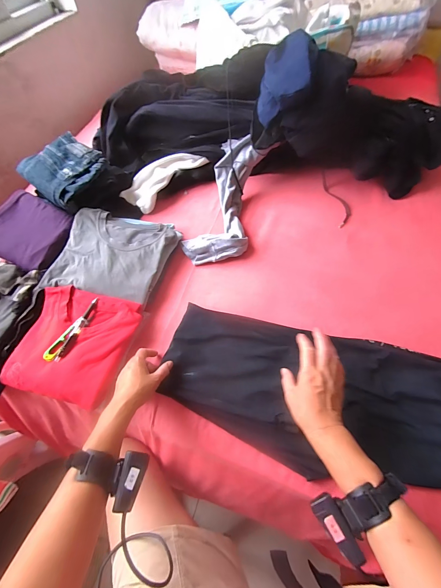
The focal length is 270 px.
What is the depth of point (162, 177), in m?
0.793
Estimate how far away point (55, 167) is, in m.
0.718
